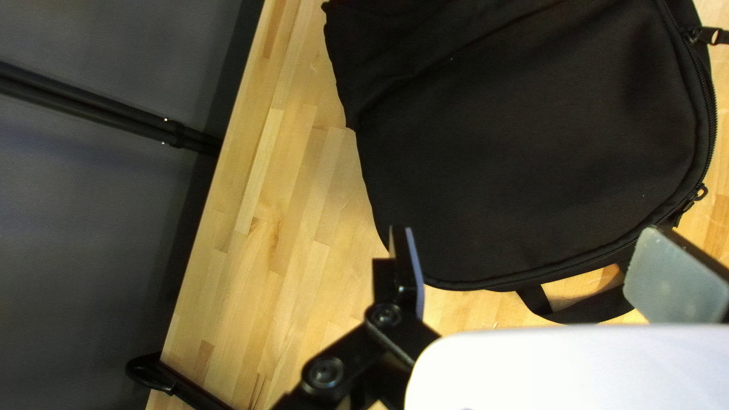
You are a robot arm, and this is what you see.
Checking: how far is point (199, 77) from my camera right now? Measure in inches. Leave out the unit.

29.8

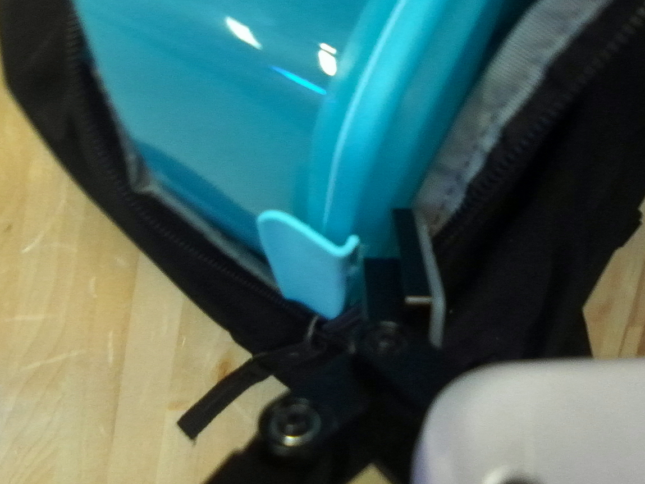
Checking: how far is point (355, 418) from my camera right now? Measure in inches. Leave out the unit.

3.8

